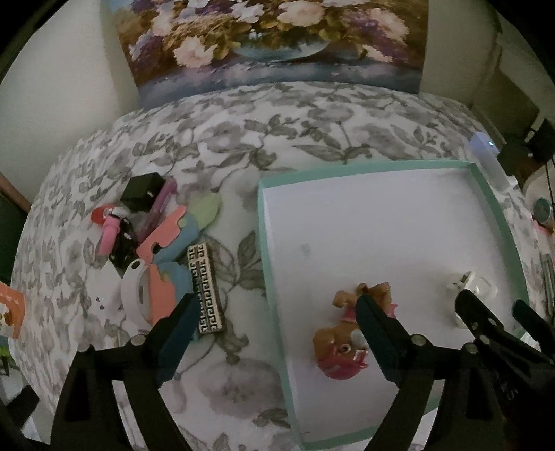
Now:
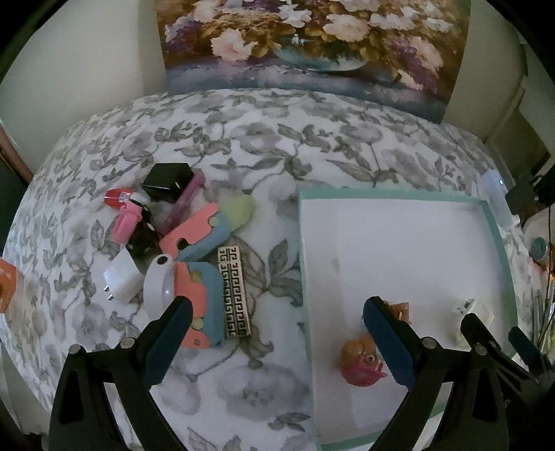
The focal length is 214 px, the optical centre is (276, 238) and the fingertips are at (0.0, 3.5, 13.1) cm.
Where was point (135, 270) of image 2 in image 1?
[119, 278]
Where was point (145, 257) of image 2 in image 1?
[125, 265]
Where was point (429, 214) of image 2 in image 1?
[409, 185]
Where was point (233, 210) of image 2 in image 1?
[200, 209]
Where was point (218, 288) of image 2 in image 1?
[187, 286]
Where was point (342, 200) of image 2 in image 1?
[307, 183]
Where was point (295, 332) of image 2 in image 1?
[269, 324]
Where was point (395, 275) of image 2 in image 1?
[373, 254]
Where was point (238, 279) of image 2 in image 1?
[207, 275]
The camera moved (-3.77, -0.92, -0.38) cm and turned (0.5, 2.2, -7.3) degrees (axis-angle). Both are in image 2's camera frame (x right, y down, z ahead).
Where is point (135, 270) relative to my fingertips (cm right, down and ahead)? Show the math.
In image 1: (119, 278)
Lens distortion: too large to triangulate
Depth by eye ~ 16.4 cm
Right of the camera ~ -12.9 cm
Down from the camera ~ 2.9 cm
Offset = (right, down, depth) - fingertips = (-12.9, 2.9, 16.4) - (0.0, 3.5, 13.1) = (-12.9, -0.6, 3.3) cm
If I closed now, would that point be between the fingertips? no
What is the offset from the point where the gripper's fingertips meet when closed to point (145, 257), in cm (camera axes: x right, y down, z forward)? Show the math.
In image 1: (125, 265)
Lens distortion: too large to triangulate
Depth by eye ~ 17.7 cm
Right of the camera ~ -12.6 cm
Down from the camera ~ 1.8 cm
Offset = (right, down, depth) - fingertips = (-12.6, 1.8, 17.7) - (0.0, 3.5, 13.1) = (-12.6, -1.7, 4.6) cm
If I closed now, would that point be between the fingertips? no
